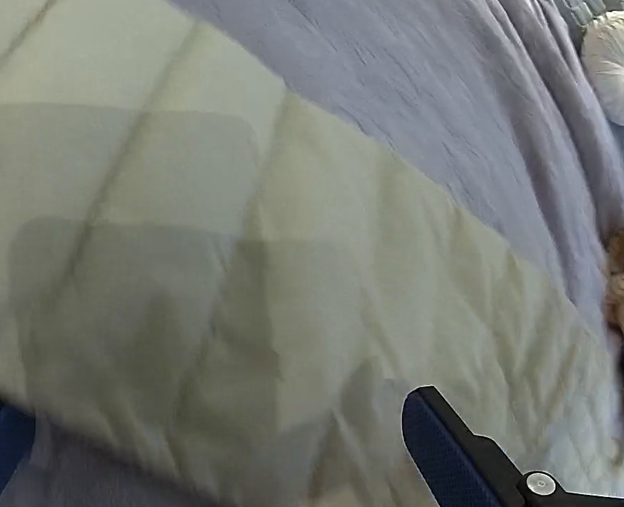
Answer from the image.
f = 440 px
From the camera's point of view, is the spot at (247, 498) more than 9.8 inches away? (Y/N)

N

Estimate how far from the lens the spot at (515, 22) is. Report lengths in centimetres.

76.5 centimetres

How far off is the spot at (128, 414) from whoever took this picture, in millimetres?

98 millimetres

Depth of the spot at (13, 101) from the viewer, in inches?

3.7 inches

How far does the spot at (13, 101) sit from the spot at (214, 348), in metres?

0.089 metres

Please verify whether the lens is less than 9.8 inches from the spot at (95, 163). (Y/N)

Y

